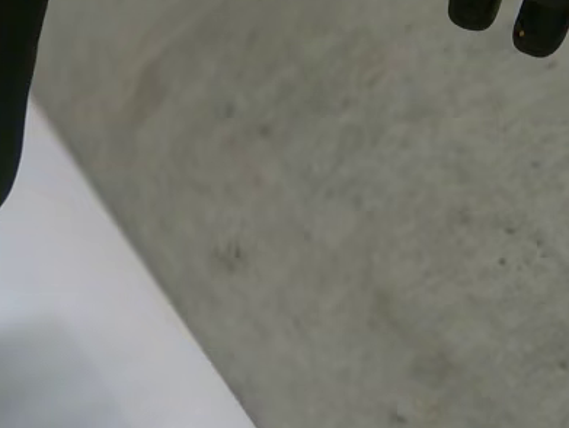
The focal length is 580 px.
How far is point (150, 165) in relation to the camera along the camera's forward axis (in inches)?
21.86

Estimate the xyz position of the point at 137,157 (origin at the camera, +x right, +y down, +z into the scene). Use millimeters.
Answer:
(-142, -55, 558)

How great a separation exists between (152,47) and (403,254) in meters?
0.313

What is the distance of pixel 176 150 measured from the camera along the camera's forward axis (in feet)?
1.807

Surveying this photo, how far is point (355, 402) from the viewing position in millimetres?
515

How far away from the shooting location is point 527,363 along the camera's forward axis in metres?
0.488

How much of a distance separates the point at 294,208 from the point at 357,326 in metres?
0.120

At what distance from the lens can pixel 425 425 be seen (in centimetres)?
50.3

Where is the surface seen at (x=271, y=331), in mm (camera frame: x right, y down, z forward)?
(-11, 106, 530)

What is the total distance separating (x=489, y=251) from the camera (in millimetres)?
496

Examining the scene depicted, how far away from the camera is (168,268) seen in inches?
21.61

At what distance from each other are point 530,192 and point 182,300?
328 millimetres

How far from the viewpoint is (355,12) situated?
52.3cm

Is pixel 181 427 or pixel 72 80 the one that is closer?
pixel 181 427

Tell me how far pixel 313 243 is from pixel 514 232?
0.176 metres

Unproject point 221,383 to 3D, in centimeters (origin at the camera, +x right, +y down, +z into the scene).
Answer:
(-5.6, 15.2, 52.6)

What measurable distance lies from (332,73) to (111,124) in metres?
0.222

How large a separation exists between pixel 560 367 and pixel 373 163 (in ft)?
0.772

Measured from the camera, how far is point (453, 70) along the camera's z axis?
506 mm
